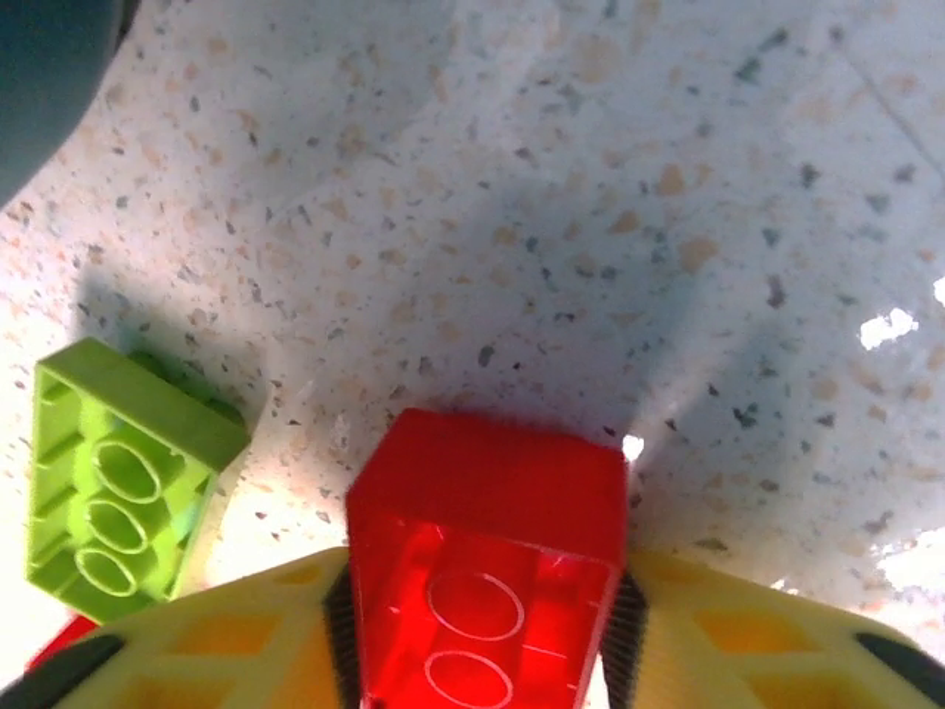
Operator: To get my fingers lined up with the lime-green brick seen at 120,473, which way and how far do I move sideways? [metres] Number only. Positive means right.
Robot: -0.061
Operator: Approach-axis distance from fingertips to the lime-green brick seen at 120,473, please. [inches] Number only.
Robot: 0.4
